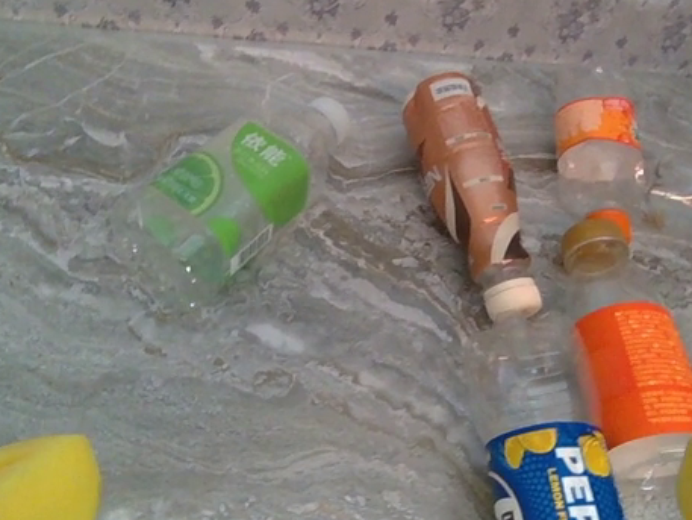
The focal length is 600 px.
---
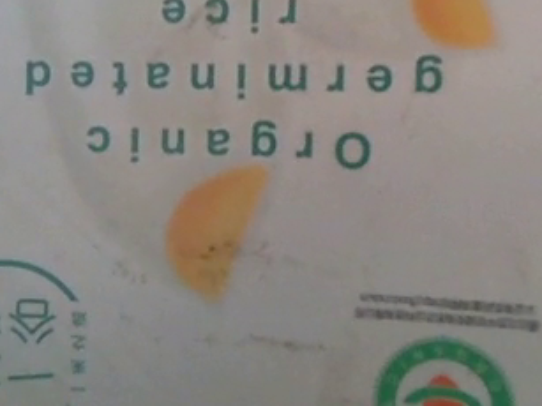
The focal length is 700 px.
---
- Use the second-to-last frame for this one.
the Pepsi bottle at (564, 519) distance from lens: 0.243 metres
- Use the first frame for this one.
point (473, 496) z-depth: 0.300 metres
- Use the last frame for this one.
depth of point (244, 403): 0.065 metres
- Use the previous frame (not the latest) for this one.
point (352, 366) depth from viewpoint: 0.329 metres
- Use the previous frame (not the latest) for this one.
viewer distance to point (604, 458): 0.264 metres
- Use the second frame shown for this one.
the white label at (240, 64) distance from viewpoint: 0.060 metres
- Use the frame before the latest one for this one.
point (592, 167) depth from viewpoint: 0.400 metres
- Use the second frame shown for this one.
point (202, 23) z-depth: 0.060 metres
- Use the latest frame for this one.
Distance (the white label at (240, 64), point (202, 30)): 0.005 metres
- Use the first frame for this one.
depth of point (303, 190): 0.346 metres
